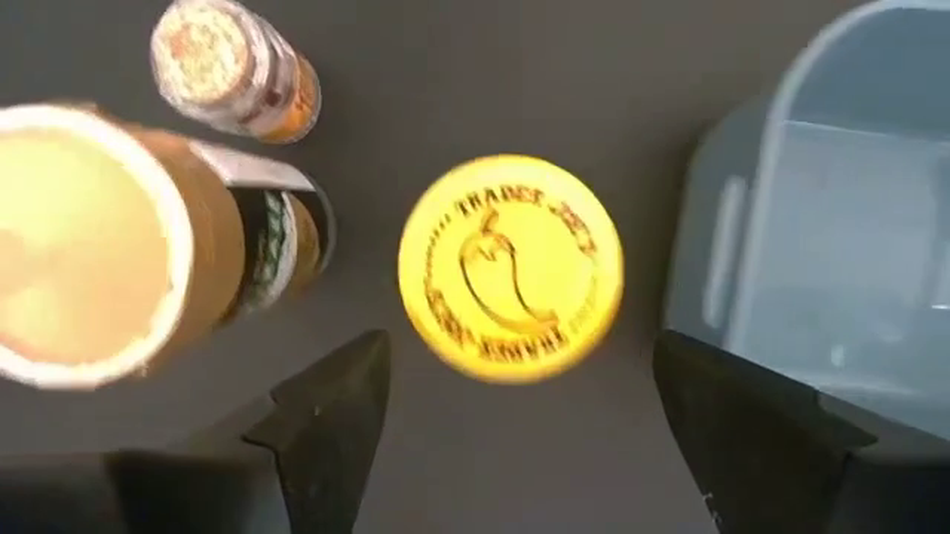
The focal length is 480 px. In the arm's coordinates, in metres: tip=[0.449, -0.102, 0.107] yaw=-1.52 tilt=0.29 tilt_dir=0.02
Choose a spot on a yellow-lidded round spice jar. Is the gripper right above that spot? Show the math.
Yellow-lidded round spice jar: at (509, 267)
Where the gripper would land: (523, 350)
Offset right in the image ≈ -0.003 m
Offset up in the image ≈ 0.019 m
Image right, in the arm's axes = (cos(yaw), sin(yaw)) = (cos(-1.52), sin(-1.52)) = (0.051, -0.999)
Image up, in the arm's axes = (-sin(yaw), cos(yaw)) = (0.999, 0.051)
Move = offset right × image right + offset up × image up = -0.003 × (0.051, -0.999) + 0.019 × (0.999, 0.051) = (0.019, 0.004) m
Goal = tip + move = (0.449, -0.102) + (0.019, 0.004) = (0.468, -0.098) m
Length of the move = √(0.019² + 0.004²) = 0.019 m
Lined up (within 0.02 m)? 0.019 < 0.02, so yes
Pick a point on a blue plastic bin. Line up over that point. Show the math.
Blue plastic bin: at (809, 236)
Where the gripper would land: (523, 350)
Offset right in the image ≈ 0.138 m
Offset up in the image ≈ 0.026 m
Image right, in the arm's axes = (cos(yaw), sin(yaw)) = (cos(-1.52), sin(-1.52)) = (0.051, -0.999)
Image up, in the arm's axes = (-sin(yaw), cos(yaw)) = (0.999, 0.051)
Move = offset right × image right + offset up × image up = 0.138 × (0.051, -0.999) + 0.026 × (0.999, 0.051) = (0.033, -0.137) m
Goal = tip + move = (0.449, -0.102) + (0.033, -0.137) = (0.482, -0.239) m
Length of the move = √(0.033² + (-0.137)²) = 0.141 m
Lined up already (within 0.02 m)? 0.141 ≥ 0.02, so no
